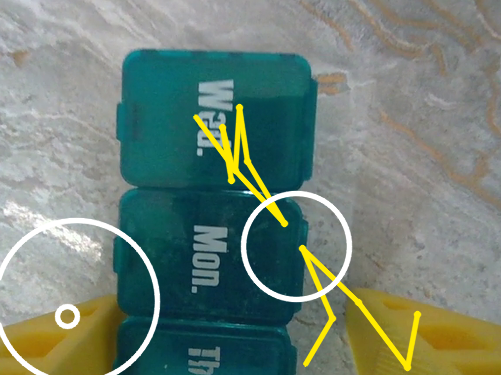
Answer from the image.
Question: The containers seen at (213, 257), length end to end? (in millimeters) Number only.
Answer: 39

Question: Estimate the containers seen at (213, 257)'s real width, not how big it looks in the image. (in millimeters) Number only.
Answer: 27

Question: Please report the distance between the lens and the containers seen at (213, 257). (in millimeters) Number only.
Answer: 70

